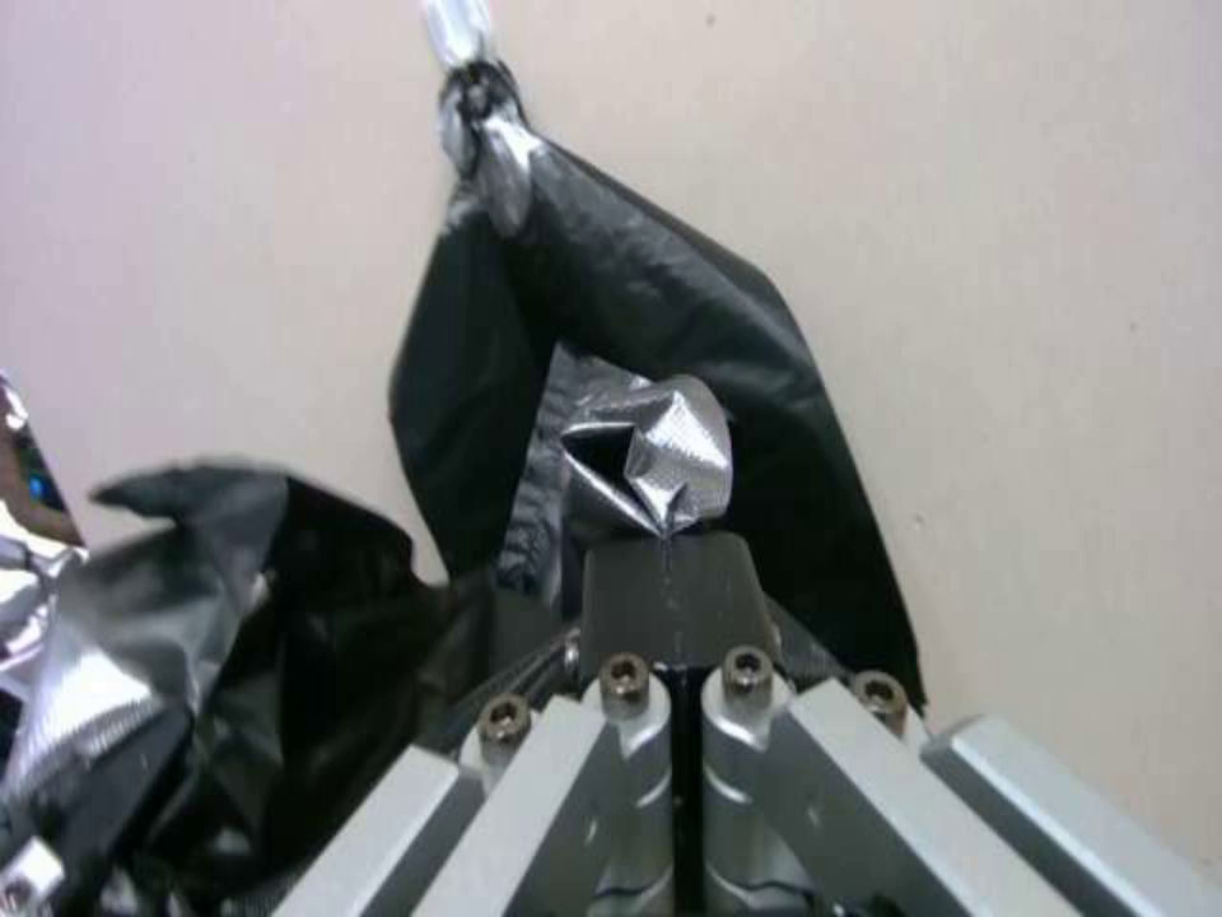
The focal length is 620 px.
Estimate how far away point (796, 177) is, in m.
0.408
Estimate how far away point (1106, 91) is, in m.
0.359
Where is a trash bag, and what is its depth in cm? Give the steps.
Position in the image: (554, 259)
Opposite edges: (403, 463), (791, 318)
Apparent size = sqrt((791 - 403)^2 + (463 - 318)^2) = 414 px
Physical size ≈ 28.6 cm
Depth = focal length * physical size / apparent size = 620 * 28.6 / 414 = 42.8 cm
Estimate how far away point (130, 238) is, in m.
0.544
